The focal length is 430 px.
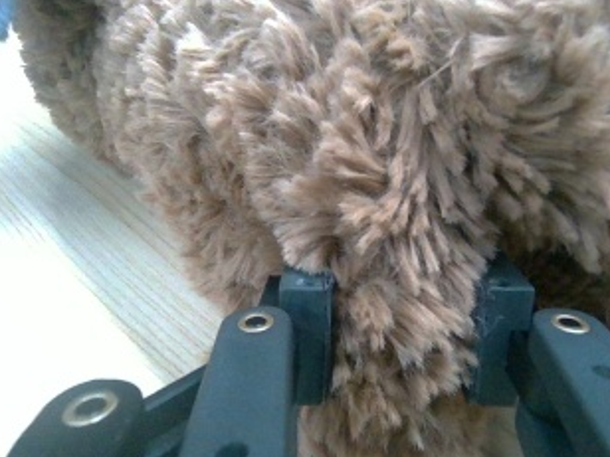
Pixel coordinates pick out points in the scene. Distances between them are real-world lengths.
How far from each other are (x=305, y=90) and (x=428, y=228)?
1.36 inches

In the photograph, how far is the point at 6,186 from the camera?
0.205 metres

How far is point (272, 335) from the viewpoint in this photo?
0.223 ft

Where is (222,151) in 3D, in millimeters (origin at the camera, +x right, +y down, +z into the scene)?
(-17, -16, 92)

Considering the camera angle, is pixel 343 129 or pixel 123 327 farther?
pixel 123 327

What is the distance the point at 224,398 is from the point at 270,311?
20 mm

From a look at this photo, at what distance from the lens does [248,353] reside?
0.064 meters

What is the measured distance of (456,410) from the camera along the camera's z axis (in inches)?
3.13

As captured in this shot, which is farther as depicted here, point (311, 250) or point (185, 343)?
point (185, 343)

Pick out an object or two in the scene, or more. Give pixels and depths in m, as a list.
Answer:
- brown plush toy (446, 149): 0.073 m

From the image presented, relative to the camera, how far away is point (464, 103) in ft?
0.233

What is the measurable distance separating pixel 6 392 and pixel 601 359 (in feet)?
0.496

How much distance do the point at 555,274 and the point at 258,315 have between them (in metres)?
0.060

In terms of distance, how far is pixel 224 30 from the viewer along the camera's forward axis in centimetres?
9.2

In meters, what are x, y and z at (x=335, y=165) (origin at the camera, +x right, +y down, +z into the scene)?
(0.006, -0.011, 0.077)

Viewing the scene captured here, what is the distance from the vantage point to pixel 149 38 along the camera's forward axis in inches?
4.26

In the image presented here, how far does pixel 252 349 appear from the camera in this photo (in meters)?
0.065
